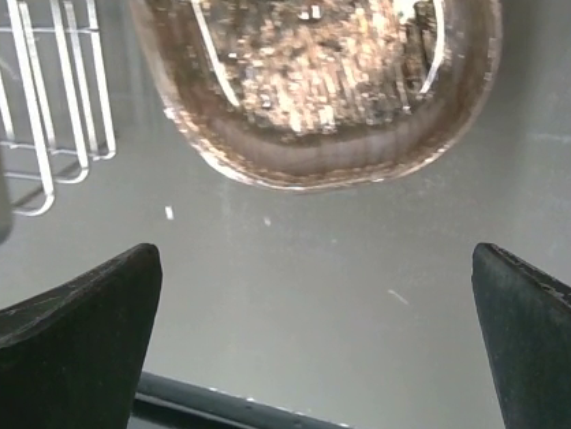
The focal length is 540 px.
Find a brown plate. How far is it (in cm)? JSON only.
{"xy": [316, 0], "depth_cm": 21.4}
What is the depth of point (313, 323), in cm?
29.4
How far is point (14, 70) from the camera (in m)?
0.309
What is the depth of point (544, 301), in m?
0.103
